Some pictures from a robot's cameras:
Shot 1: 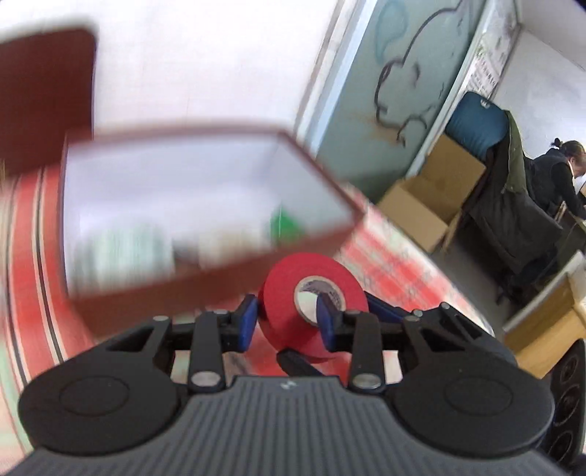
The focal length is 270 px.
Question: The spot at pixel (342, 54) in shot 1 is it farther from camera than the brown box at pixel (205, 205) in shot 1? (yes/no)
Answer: yes

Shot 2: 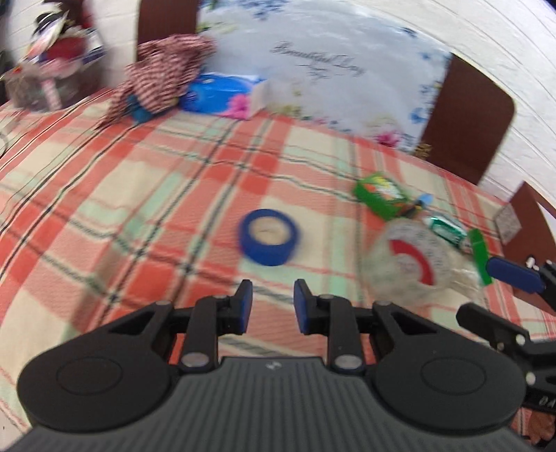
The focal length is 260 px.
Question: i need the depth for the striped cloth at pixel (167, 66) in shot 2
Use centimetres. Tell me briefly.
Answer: Somewhere near 32.7 cm.

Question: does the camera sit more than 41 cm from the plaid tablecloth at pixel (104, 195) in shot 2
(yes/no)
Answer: no

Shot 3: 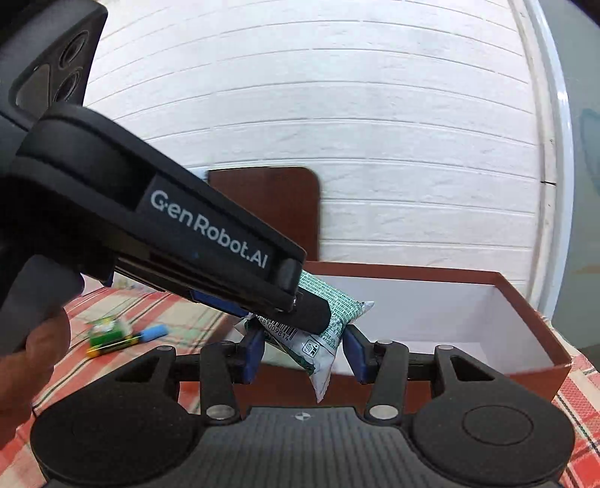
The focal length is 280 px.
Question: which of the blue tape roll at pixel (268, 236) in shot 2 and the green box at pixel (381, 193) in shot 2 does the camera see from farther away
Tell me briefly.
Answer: The green box is farther.

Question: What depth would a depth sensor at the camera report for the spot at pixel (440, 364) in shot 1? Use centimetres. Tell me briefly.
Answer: I'd say 6.0 cm.

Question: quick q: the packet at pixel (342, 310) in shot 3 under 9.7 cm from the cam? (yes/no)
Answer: no

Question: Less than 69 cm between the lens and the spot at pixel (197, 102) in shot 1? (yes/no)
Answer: yes

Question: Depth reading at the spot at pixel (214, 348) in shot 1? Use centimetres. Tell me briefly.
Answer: I'd say 7.4 cm.

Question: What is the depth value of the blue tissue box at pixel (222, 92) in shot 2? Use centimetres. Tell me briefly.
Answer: Depth: 38.2 cm.

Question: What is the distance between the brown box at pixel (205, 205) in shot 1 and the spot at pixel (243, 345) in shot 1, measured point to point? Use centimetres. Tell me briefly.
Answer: Straight line: 28.8 cm.

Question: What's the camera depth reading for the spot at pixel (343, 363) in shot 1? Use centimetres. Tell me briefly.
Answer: 24.7 cm, roughly.

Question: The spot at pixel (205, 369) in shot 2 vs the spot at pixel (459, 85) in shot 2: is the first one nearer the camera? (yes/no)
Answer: yes

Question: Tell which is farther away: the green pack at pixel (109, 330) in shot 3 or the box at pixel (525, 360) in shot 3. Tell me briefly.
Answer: It would be the green pack.

